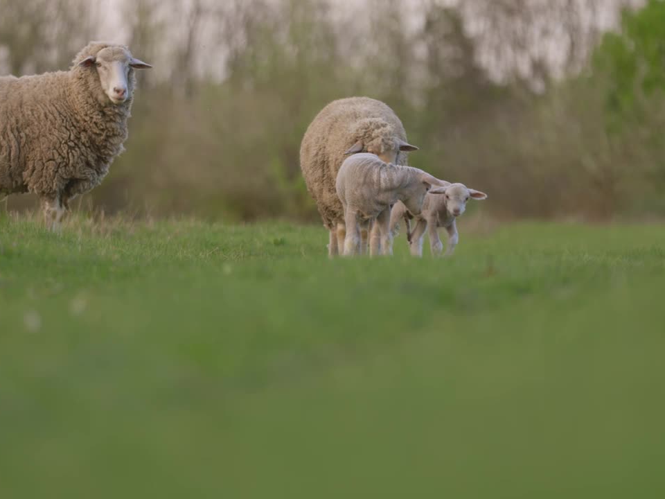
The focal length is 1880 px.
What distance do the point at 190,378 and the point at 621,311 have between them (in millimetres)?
3338

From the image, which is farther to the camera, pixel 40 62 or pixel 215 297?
pixel 40 62

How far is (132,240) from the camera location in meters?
23.8

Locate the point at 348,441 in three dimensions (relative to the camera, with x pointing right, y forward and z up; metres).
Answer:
(0.06, 6.97, -0.71)

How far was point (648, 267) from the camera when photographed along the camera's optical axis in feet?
57.7

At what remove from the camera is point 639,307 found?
11060mm

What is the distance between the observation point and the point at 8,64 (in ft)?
209

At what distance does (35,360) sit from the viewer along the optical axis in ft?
29.8

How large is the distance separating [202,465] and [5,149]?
57.1 ft

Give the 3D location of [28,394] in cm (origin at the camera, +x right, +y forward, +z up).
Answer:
(-131, 807, -62)

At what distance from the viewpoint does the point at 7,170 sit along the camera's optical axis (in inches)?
932

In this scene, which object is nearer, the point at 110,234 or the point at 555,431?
the point at 555,431

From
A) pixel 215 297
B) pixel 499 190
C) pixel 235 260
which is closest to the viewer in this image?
pixel 215 297

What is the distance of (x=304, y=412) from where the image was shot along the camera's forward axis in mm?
7484

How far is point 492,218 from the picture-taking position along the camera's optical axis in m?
72.3

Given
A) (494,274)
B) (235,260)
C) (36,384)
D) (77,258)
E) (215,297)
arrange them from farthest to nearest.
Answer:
(235,260) → (77,258) → (494,274) → (215,297) → (36,384)

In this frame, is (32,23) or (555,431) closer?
(555,431)

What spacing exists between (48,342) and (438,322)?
2578 mm

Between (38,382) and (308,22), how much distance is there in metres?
52.9

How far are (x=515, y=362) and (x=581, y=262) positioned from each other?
9198 mm

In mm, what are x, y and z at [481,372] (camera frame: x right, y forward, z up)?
(674, 8477, -555)

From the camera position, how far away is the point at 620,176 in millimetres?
66617

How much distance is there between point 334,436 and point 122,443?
2.61 feet
